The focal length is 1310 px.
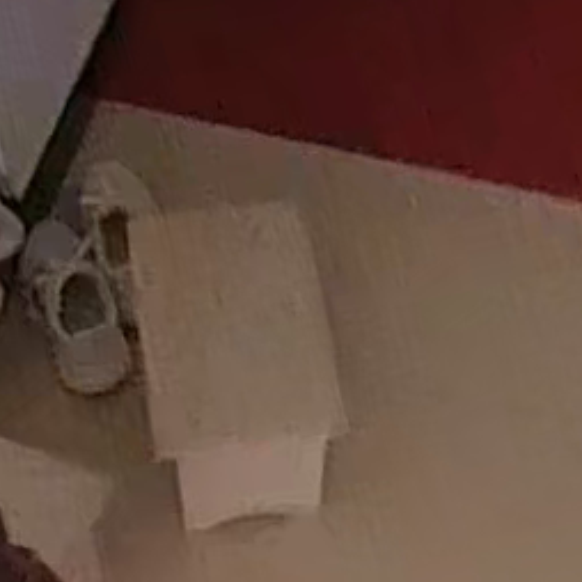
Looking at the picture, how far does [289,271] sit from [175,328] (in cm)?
16.3

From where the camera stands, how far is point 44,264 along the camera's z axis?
5.377ft

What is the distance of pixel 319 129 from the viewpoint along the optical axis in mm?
1833

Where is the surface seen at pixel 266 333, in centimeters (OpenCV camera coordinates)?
(-3.0, 5.3, 162.8)

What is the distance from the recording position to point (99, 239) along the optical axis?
5.546 feet

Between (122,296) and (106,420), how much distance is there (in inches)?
6.17

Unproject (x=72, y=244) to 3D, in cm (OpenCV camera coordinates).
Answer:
(-28.9, -6.1, 173.4)

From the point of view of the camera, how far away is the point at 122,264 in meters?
1.651

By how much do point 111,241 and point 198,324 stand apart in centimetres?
15.7

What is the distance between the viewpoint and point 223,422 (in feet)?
5.327

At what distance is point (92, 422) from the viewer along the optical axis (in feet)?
5.362

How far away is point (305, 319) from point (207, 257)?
0.471 feet

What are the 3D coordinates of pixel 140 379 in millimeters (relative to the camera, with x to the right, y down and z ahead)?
(-188, 110, 1629)

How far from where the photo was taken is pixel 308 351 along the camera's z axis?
1.621 m

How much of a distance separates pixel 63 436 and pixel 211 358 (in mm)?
211

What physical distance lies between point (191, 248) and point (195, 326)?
0.319 ft

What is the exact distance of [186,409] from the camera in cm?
162.5

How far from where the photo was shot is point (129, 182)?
1.679 metres
